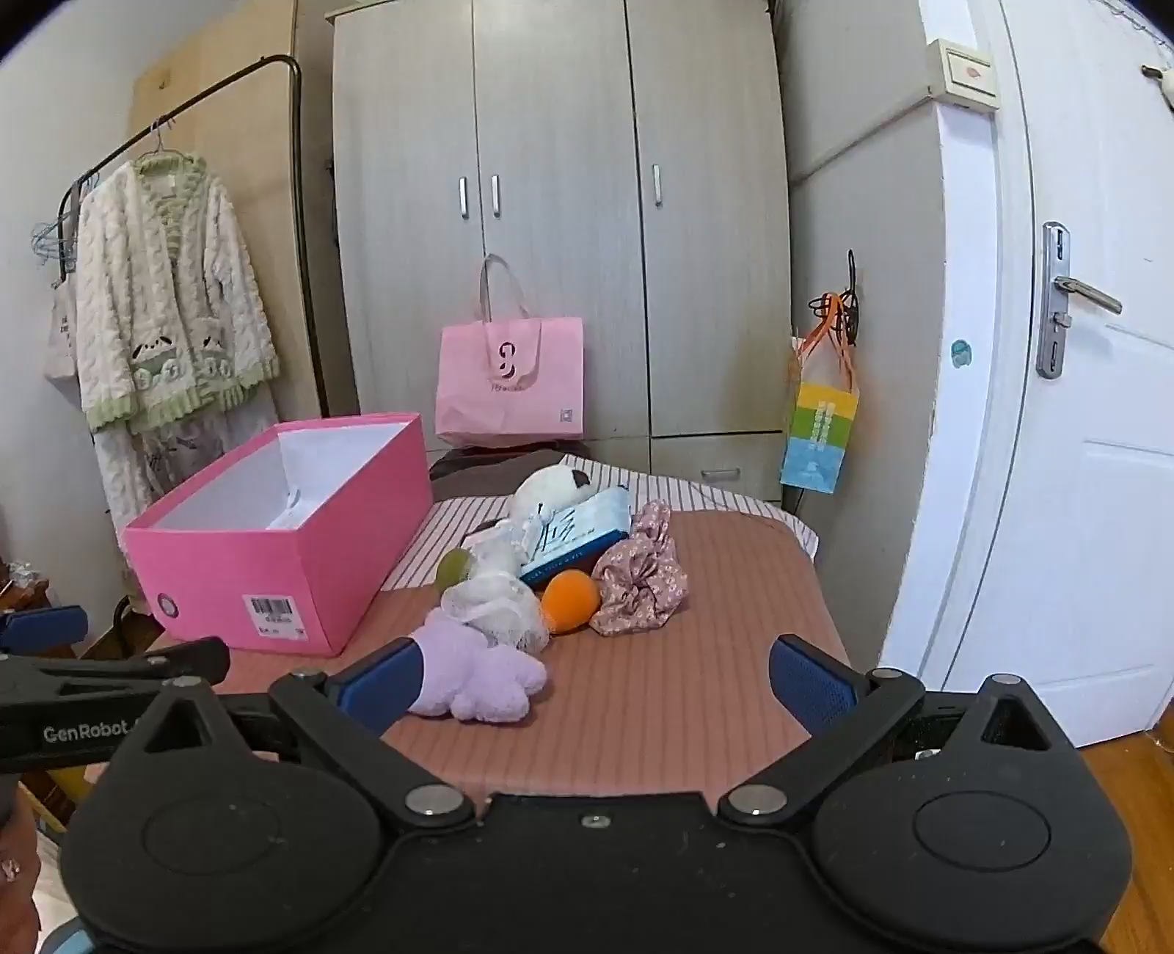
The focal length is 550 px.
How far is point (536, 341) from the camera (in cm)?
110.5
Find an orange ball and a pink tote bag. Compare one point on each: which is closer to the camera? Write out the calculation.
Orange ball: pixel (572, 594), depth ≈ 39.6 cm
Pink tote bag: pixel (511, 379), depth ≈ 110.9 cm
Depths: 39.6 < 110.9
Answer: orange ball
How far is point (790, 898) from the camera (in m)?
0.039
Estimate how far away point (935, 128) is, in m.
0.457
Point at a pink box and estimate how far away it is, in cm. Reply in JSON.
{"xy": [279, 544], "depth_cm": 32.6}
